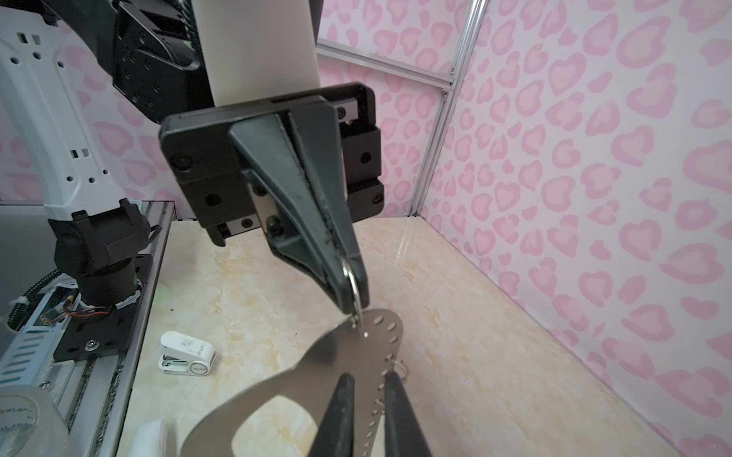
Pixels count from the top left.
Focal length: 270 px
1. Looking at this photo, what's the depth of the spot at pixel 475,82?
From the viewpoint of this photo, the spot at pixel 475,82 is 78 centimetres away.
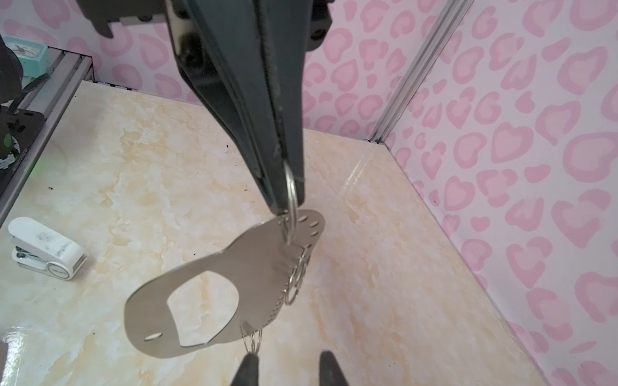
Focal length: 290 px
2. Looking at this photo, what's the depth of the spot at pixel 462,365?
From the viewpoint of this photo, the spot at pixel 462,365 is 40 centimetres away.
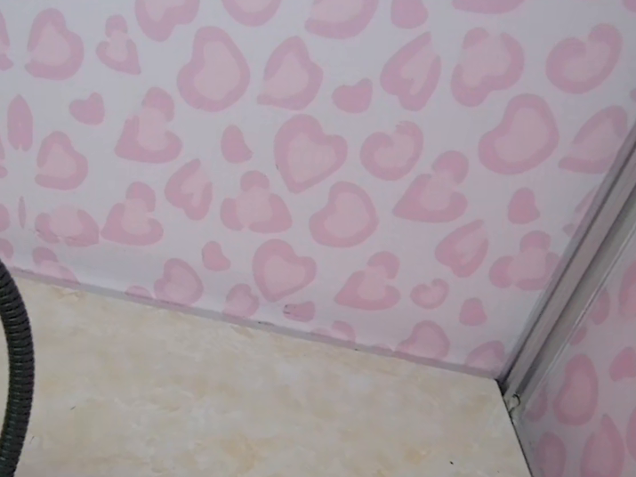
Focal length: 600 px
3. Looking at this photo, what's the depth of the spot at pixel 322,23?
From the viewpoint of this photo, the spot at pixel 322,23 is 58 centimetres away.
